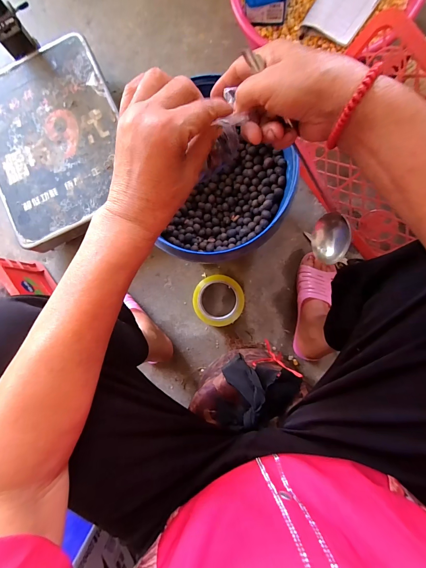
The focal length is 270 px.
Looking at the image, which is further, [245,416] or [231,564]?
[245,416]

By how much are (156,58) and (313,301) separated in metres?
0.697

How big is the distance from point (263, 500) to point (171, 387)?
0.449 metres

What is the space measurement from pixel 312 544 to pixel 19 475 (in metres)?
0.188

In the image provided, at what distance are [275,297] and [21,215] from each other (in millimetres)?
592

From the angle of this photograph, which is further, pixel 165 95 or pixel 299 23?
pixel 299 23

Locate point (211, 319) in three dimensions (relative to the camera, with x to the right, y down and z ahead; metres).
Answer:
(-0.004, 0.074, 0.584)

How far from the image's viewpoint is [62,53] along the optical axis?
22.08 inches

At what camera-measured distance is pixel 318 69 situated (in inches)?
6.94

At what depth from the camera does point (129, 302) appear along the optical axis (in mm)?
587

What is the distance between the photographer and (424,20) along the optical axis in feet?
2.080

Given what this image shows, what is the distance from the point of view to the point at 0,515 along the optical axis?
156mm

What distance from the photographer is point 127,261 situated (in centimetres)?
20.3

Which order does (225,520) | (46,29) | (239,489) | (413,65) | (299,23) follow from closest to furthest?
(225,520), (239,489), (413,65), (299,23), (46,29)

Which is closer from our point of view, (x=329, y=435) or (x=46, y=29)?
(x=329, y=435)

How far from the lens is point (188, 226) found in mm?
468

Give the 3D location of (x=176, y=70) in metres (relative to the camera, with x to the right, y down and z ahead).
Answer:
(-0.090, -0.527, 0.639)

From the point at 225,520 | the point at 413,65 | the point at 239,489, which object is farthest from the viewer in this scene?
the point at 413,65

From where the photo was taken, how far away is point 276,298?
63.0 centimetres

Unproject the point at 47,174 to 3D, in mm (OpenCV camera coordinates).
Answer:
(-361, -239, 555)

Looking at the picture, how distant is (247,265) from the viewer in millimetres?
630

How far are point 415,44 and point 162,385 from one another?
0.768 m

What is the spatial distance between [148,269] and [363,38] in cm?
58.8
